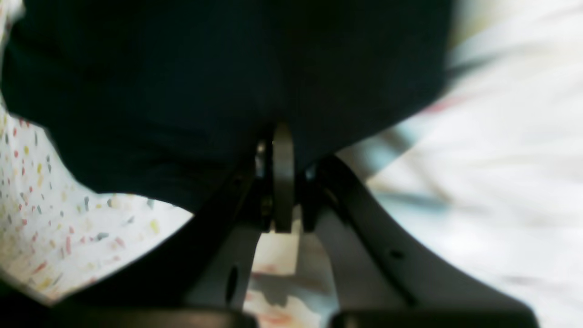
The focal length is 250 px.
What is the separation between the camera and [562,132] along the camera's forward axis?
11.0 cm

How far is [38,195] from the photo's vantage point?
0.257 m

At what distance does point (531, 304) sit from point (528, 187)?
2.47 inches

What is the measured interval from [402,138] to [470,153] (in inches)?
1.30

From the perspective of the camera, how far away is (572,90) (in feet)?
0.345

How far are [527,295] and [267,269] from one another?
0.146 meters

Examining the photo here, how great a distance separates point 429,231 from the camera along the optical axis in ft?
0.451

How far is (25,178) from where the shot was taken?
26.2 cm

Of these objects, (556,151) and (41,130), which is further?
(41,130)

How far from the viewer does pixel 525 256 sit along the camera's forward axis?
124 millimetres

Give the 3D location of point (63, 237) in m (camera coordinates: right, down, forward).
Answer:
(-0.231, 0.074, 0.250)

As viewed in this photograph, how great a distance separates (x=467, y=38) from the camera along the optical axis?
0.112 m

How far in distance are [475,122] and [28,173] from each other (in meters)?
0.393

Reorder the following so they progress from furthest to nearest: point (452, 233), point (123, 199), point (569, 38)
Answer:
1. point (123, 199)
2. point (452, 233)
3. point (569, 38)

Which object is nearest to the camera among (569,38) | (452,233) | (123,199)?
(569,38)

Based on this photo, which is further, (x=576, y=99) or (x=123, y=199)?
(x=123, y=199)

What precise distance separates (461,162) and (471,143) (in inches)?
0.42

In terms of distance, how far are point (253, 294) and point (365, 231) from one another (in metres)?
0.147

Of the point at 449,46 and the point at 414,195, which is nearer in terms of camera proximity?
the point at 449,46

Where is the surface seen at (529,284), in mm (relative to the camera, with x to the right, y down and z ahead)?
(121, 62, 126)

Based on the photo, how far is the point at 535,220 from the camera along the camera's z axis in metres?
0.120

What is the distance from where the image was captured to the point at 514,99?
0.113m

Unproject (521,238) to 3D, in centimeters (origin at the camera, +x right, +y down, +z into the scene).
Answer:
(11.5, 3.7, 12.3)
